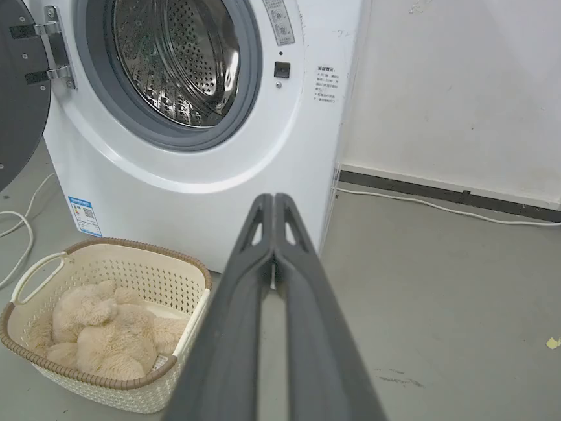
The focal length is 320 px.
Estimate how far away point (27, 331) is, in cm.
50.6
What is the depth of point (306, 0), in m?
0.387
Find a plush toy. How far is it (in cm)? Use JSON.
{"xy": [87, 306], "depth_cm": 51.6}
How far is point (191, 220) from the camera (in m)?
0.651
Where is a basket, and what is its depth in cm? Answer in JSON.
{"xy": [168, 277], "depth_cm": 62.0}
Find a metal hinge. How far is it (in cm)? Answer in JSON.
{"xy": [50, 30], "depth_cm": 53.2}
